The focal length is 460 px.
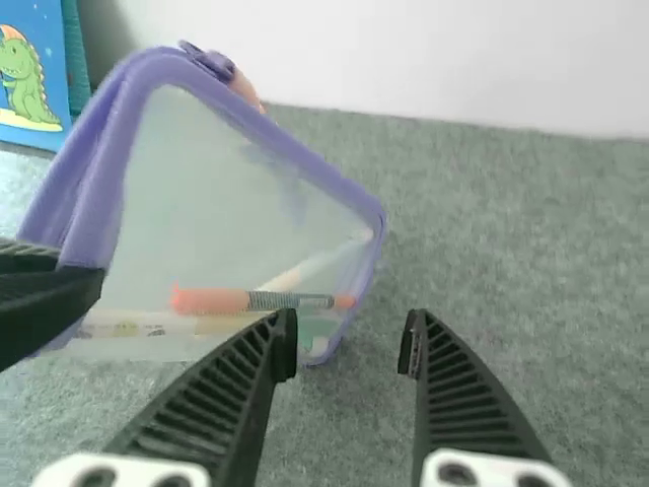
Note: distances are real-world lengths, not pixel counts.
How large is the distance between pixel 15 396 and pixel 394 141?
15.32 inches

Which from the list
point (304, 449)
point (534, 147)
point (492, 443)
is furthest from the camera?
point (534, 147)

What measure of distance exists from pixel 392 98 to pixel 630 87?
216 mm

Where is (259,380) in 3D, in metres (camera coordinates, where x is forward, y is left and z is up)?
(0.104, 0.014, -0.032)

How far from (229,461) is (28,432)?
317 millimetres

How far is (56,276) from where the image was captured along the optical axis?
0.16 m

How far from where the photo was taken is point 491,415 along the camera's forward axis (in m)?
0.09

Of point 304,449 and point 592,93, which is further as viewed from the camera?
point 592,93

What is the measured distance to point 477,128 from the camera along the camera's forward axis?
0.45 metres

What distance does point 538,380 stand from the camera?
29.6 centimetres

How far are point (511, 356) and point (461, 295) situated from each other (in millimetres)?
55

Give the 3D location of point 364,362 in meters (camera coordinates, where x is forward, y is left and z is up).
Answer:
(0.324, -0.031, -0.086)

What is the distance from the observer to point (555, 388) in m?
0.29

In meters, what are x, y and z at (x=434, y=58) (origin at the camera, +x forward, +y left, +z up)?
(0.449, -0.111, 0.177)

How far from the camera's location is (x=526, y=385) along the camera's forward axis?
0.30m

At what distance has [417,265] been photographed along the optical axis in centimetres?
36.5

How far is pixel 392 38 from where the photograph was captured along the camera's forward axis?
1.469 feet

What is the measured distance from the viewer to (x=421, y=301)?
0.34 meters

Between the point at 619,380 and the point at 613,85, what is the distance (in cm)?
27.0

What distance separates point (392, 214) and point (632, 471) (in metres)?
0.24

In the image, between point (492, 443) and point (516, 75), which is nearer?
point (492, 443)

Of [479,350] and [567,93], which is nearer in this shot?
[479,350]

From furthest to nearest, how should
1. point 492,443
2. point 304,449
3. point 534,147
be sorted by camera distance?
point 534,147, point 304,449, point 492,443
